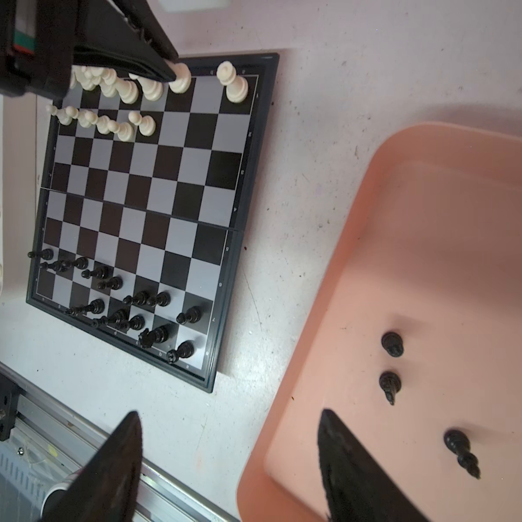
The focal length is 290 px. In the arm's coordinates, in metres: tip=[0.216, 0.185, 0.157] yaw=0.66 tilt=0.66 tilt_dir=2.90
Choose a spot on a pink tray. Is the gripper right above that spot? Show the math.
Pink tray: at (501, 226)
Going straight down, the gripper lands at: (295, 348)
Gap right in the picture ≈ 0.117 m
Gap up in the picture ≈ 0.072 m
Picture right, in the arm's axes = (cos(yaw), sin(yaw)) = (cos(0.66), sin(0.66)) = (0.790, 0.613)
Picture up, in the arm's axes = (-sin(yaw), cos(yaw)) = (-0.613, 0.790)
Move = gap right * picture right + gap up * picture up = 0.117 * (0.790, 0.613) + 0.072 * (-0.613, 0.790) = (0.048, 0.129) m
Goal = tip + move = (0.216, 0.185) + (0.048, 0.129) = (0.264, 0.314) m
Distance to move = sqrt(0.048^2 + 0.129^2) = 0.138 m
Lined up (within 0.02 m)? 0.138 >= 0.02, so no
